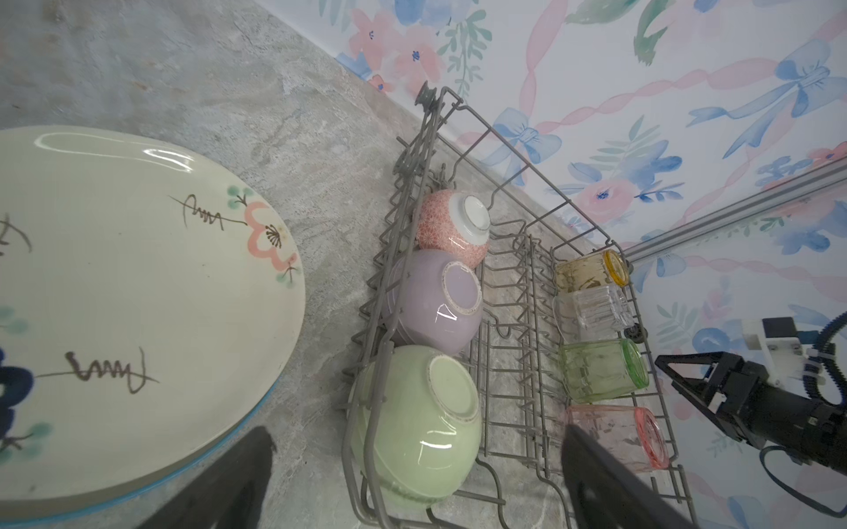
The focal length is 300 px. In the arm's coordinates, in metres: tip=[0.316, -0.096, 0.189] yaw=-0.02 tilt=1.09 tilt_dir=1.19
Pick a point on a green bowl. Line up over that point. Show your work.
Green bowl: pixel (413, 426)
Where the gripper would land: (279, 447)
Error right in the picture ≈ 0.064 m
Error up in the picture ≈ 0.011 m
Picture right, in the arm's axes = (cos(yaw), sin(yaw)) = (cos(-0.02), sin(-0.02)) = (1.000, -0.020)
Picture up, in the arm's axes = (-sin(yaw), cos(yaw)) = (0.020, 1.000)
Move = error right × picture right + error up × picture up = 0.064 × (1.000, -0.020) + 0.011 × (0.020, 1.000) = (0.064, 0.010) m
New position = tip + move = (0.316, -0.096) + (0.064, 0.010) = (0.380, -0.086) m
Distance to move = √(0.064² + 0.010²) = 0.065 m
Lined up before the move (within 0.02 m)? 0.065 ≥ 0.02, so no
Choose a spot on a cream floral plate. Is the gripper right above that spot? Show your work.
Cream floral plate: pixel (137, 298)
Where the gripper would land: (279, 447)
Error right in the picture ≈ -0.107 m
Error up in the picture ≈ 0.076 m
Picture right, in the arm's axes = (cos(yaw), sin(yaw)) = (cos(-0.02), sin(-0.02)) = (1.000, -0.020)
Picture up, in the arm's axes = (-sin(yaw), cos(yaw)) = (0.020, 1.000)
Move = error right × picture right + error up × picture up = -0.107 × (1.000, -0.020) + 0.076 × (0.020, 1.000) = (-0.105, 0.078) m
New position = tip + move = (0.316, -0.096) + (-0.105, 0.078) = (0.211, -0.018) m
Distance to move = √((-0.105)² + 0.078²) = 0.131 m
Lined up (within 0.02 m)? 0.131 ≥ 0.02, so no
